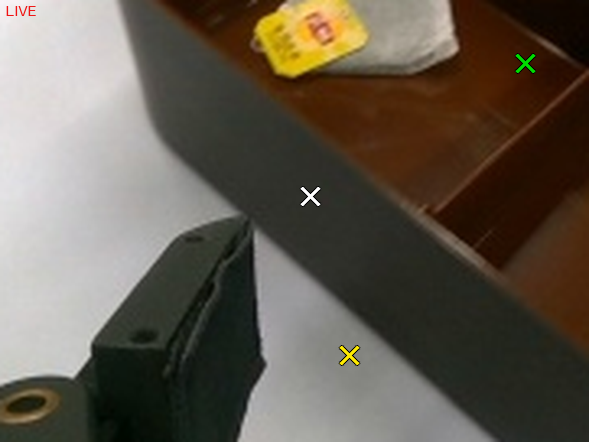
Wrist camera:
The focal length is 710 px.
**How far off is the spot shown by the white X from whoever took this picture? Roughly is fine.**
16 cm.

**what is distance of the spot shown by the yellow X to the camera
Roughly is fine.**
18 cm.

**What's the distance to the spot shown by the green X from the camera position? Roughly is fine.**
24 cm.

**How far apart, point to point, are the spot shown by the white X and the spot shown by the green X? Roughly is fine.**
12 cm.

